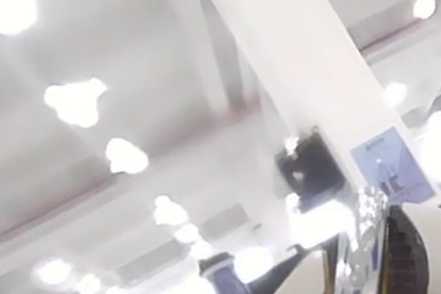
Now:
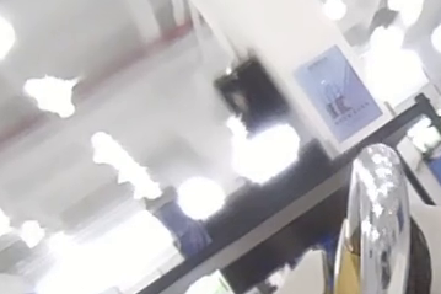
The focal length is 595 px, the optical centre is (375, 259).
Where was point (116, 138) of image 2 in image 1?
[178, 202]
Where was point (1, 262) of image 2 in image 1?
out of view
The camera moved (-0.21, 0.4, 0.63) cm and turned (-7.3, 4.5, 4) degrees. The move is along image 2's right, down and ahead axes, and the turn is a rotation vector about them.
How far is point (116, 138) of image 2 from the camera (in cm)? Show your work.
Same point in image 1: (178, 202)
Lens distortion: small
With the camera's turn undone = (178, 202) rotated by (7.3, -4.5, -4) degrees = (114, 138)
Parallax in x = 114 - 116 = -2 px, too small to triangulate
Depth: about 584.3 cm
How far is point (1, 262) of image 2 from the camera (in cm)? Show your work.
Same point in image 1: out of view, so can't triangulate
Depth: about 628.0 cm
